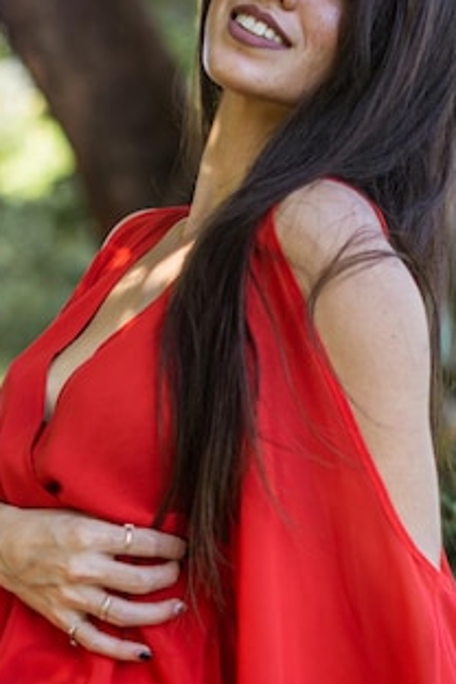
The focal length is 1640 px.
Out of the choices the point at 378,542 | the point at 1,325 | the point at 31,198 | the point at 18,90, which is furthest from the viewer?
the point at 18,90

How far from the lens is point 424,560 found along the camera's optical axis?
194 cm

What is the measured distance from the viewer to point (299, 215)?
6.57 feet

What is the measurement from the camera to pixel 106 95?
4918mm

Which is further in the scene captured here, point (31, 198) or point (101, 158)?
point (31, 198)

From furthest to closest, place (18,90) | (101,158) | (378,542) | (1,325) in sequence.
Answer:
(18,90) → (1,325) → (101,158) → (378,542)

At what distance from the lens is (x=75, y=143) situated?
4967 millimetres

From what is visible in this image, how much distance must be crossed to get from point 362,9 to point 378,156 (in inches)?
7.5

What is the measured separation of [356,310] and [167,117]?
3.08 meters

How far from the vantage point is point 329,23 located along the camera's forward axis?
216 centimetres

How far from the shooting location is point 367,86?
2128 mm

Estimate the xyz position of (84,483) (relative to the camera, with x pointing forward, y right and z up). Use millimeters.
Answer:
(2026, -177, -174)

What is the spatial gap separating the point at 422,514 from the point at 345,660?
198 mm

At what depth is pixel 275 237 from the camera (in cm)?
201

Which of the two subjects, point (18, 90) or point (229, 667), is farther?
point (18, 90)

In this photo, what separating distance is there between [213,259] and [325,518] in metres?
0.34

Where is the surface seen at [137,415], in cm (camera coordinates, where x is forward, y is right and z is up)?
(200, -11, -9)

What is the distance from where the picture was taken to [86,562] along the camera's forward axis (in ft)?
6.47

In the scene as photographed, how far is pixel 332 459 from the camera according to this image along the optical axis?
6.36ft

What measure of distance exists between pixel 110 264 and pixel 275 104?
0.38m

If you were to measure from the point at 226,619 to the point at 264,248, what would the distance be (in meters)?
0.46

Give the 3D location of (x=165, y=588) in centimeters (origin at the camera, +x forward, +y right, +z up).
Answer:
(203, -8, -31)

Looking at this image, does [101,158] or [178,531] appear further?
[101,158]
